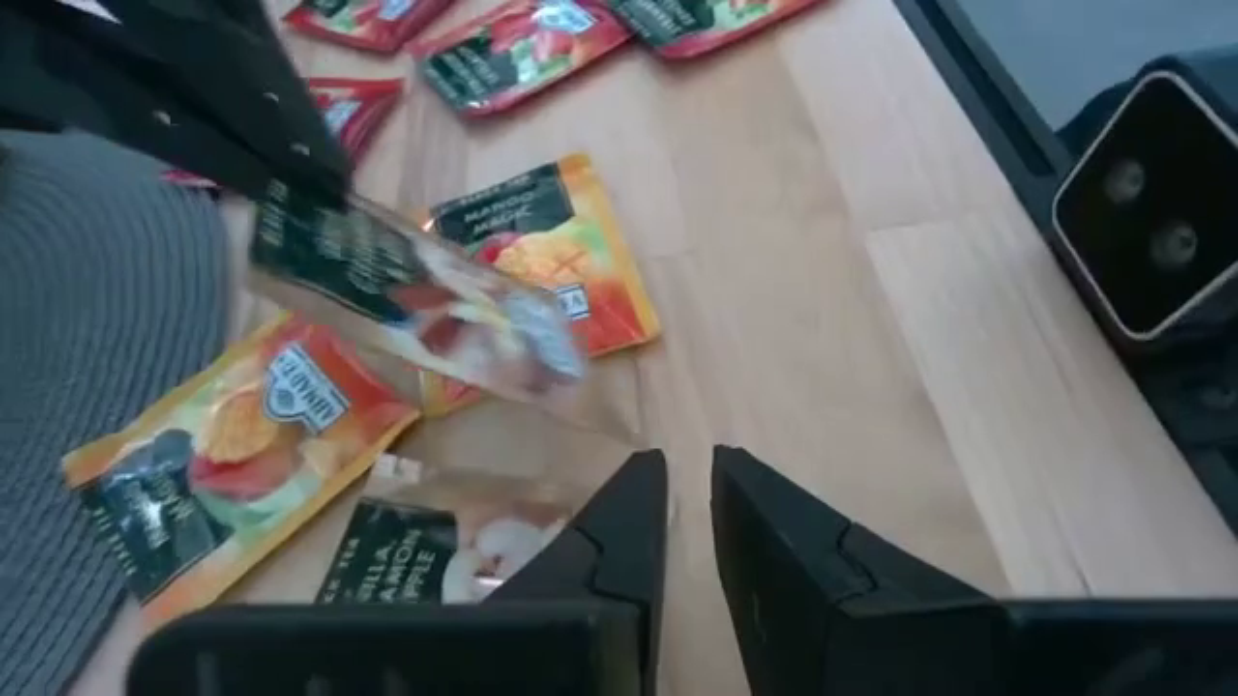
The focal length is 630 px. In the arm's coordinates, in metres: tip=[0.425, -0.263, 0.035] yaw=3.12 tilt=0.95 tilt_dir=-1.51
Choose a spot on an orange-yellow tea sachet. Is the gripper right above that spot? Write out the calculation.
Orange-yellow tea sachet: at (229, 463)
Where the gripper would land: (688, 522)
Gap right in the picture ≈ -0.115 m
Gap up in the picture ≈ 0.021 m
Picture right, in the arm's axes = (cos(yaw), sin(yaw)) = (cos(3.12), sin(3.12)) = (-1.000, 0.022)
Picture up, in the arm's axes = (-sin(yaw), cos(yaw)) = (-0.022, -1.000)
Move = gap right · picture right + gap up · picture up = -0.115 · (-1.000, 0.022) + 0.021 · (-0.022, -1.000) = (0.115, -0.024) m
Target = tip + move = (0.425, -0.263) + (0.115, -0.024) = (0.540, -0.287) m
Length of the move = √(0.115² + (-0.024)²) = 0.117 m
Lined up (within 0.02 m)? 0.117 ≥ 0.02, so no
